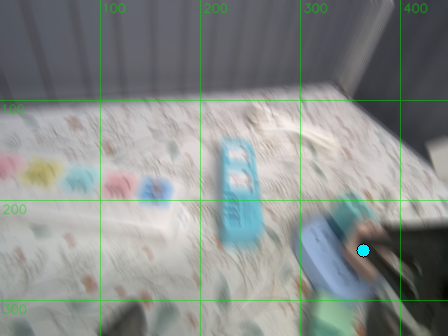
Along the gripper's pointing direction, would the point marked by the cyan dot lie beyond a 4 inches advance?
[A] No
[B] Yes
[B] Yes
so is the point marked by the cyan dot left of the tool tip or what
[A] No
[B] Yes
[A] No
